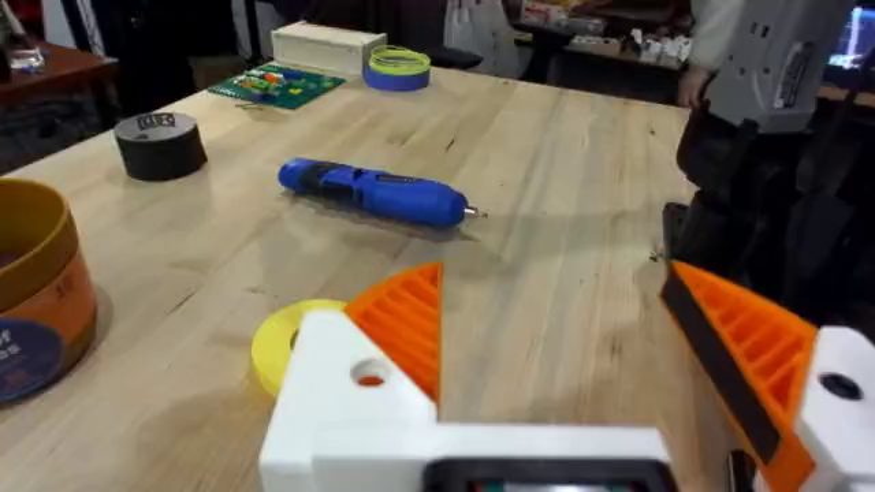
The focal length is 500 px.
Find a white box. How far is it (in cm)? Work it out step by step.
Position in the image: (311, 45)
Edge pixels: (324, 68), (330, 28)
Size in pixels = sqrt((330 - 324)^2 + (68 - 28)^2) = 40 px
Actual size: about 8.0 cm
Depth = focal length * actual size / size in pixels = 500 * 8.0 / 40 = 100.0 cm
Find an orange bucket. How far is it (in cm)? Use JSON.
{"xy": [47, 289], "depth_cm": 30.1}
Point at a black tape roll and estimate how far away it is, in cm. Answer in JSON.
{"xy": [159, 135], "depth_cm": 55.0}
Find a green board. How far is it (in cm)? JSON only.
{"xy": [287, 94], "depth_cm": 79.6}
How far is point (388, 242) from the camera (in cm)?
49.2
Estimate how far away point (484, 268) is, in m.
0.465
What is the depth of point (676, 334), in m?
0.410
